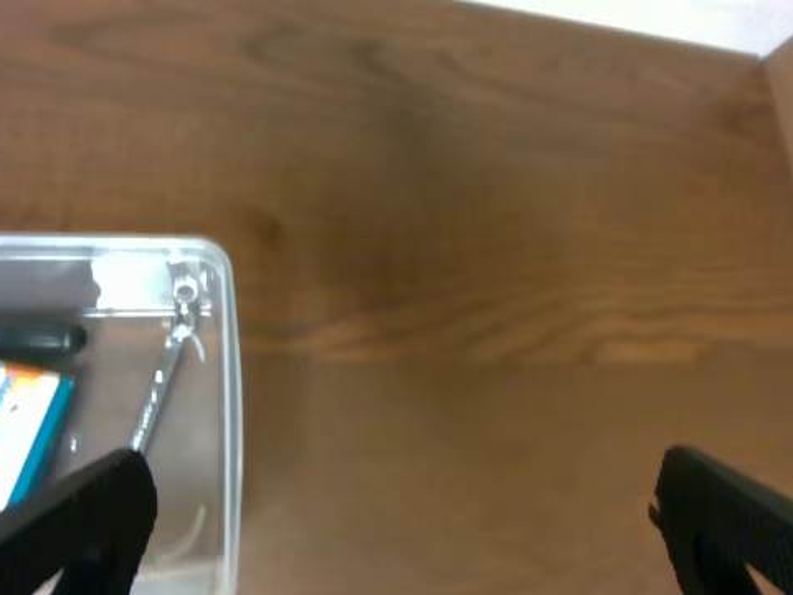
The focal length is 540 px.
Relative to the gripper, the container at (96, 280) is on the left.
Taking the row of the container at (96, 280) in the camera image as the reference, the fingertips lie below it.
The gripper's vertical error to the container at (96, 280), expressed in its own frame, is 4.5cm down.
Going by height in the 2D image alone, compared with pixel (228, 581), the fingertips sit higher.
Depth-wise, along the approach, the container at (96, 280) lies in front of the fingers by 20.2cm.
